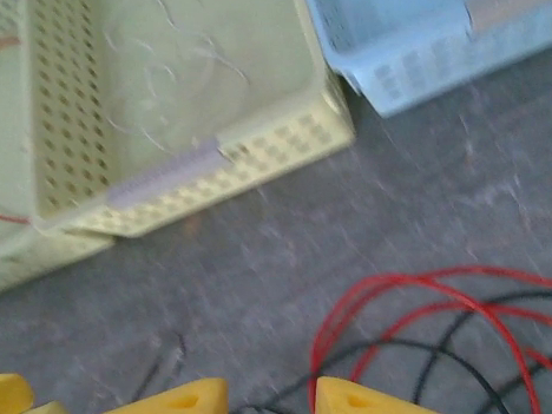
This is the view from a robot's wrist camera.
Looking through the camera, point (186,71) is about 372mm away.
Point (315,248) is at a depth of 295mm.
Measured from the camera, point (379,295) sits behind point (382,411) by 196mm.
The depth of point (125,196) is 260mm.
